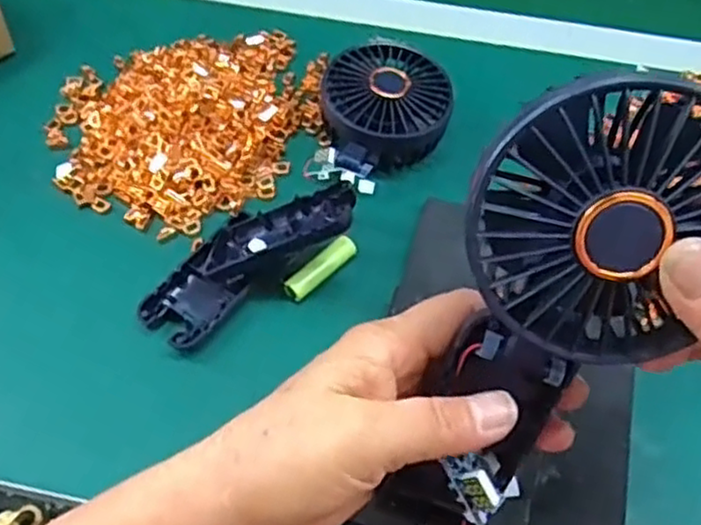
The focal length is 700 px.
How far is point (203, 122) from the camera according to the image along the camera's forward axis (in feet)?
1.564

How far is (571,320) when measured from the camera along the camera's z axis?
21.9 cm

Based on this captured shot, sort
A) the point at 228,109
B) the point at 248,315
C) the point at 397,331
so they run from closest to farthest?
the point at 397,331 < the point at 248,315 < the point at 228,109

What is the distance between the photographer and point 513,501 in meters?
0.345

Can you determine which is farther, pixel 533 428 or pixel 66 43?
pixel 66 43

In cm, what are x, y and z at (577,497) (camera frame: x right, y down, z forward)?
(11.0, 11.4, 34.2)

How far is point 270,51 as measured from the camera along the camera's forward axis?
0.537m

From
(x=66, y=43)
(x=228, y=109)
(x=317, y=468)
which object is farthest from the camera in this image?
(x=66, y=43)

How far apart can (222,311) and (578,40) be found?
35.2cm

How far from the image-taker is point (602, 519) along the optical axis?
0.336 metres

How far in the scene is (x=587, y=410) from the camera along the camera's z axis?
0.360 meters

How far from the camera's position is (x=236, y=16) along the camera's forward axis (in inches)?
22.13

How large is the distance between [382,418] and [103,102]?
37.2cm

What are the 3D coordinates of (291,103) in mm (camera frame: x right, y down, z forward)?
(-42, -114, 506)

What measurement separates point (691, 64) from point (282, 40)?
0.310 m

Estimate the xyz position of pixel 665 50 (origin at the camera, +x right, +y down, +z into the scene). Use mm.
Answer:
(237, -160, 529)

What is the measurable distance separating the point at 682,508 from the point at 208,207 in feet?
1.079

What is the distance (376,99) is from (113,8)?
0.255 meters

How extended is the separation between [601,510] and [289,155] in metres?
0.291

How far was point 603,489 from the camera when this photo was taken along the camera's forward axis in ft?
1.128

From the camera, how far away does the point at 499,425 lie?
235mm

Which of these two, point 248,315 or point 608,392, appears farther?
point 248,315

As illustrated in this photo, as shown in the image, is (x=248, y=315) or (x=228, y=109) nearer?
(x=248, y=315)
